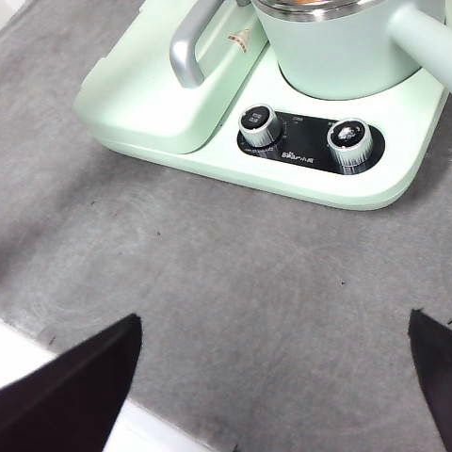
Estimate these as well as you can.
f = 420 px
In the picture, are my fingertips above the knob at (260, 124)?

no

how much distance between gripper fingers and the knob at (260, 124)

26.4 centimetres

